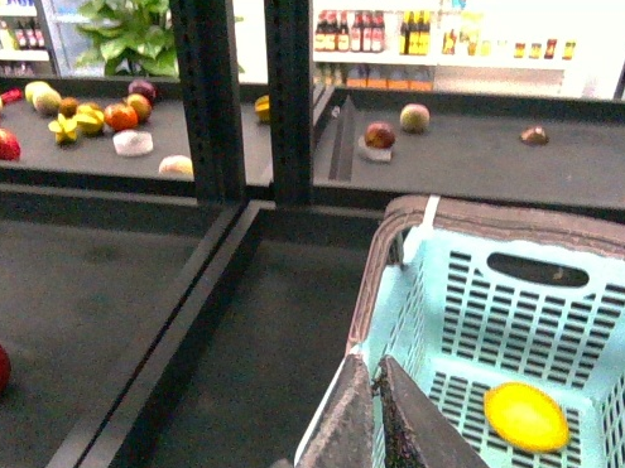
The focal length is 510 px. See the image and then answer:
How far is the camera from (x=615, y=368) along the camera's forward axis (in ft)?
1.790

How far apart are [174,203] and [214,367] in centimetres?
37.5

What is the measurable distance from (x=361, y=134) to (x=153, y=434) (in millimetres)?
1078

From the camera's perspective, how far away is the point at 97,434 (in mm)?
497

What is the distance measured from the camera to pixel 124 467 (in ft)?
1.592

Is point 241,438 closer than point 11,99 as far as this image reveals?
Yes

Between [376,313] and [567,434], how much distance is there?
0.936 ft

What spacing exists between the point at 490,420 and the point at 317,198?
1.753 ft

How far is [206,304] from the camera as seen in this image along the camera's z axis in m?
0.685

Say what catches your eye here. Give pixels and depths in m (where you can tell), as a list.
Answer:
- lemon (528, 418): 0.515 m
- back shelves (373, 33)

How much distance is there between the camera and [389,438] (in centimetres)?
7.4

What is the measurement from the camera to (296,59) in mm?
805

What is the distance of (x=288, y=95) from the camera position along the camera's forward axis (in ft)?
2.729

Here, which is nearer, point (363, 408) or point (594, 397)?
point (363, 408)

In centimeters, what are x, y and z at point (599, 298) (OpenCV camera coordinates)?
(30.6, 6.9, 52.7)

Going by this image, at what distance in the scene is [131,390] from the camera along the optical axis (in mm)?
541

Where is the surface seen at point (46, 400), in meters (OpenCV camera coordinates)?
(-0.323, 0.202, 0.599)

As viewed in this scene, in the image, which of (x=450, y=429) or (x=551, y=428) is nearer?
(x=450, y=429)
